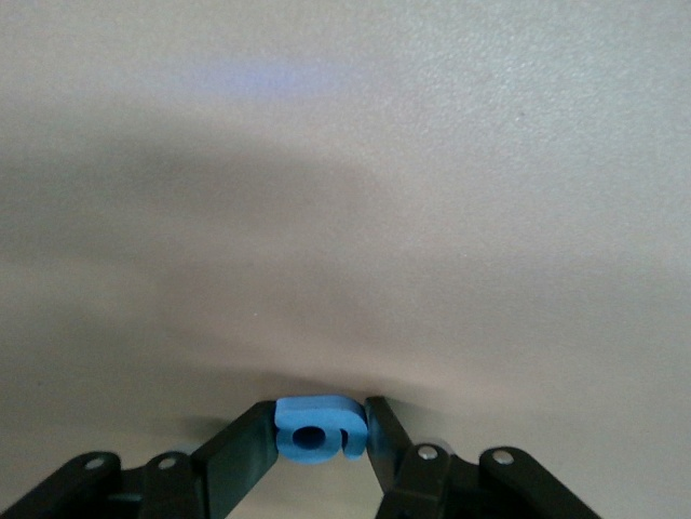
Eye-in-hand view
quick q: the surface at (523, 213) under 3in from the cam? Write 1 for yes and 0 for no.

0

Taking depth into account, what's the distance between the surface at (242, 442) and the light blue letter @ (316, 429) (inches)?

About 1.2in.

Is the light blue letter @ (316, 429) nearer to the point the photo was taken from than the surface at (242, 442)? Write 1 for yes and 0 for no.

0

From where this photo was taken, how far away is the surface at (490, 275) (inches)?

About 5.5in.

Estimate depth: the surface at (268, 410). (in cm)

About 14.5cm.

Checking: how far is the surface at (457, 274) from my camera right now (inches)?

About 5.5in.

